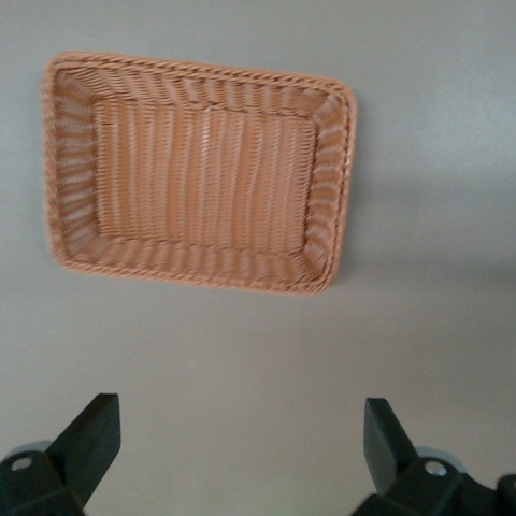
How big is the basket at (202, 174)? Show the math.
Actual size ~ 34.2 cm
Edge pixels: (45, 158), (348, 189)
Size in pixels = sqrt((348 - 45)**2 + (189 - 158)**2) = 305 px
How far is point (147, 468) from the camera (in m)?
0.626
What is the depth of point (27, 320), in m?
0.573
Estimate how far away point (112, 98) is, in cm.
50.2
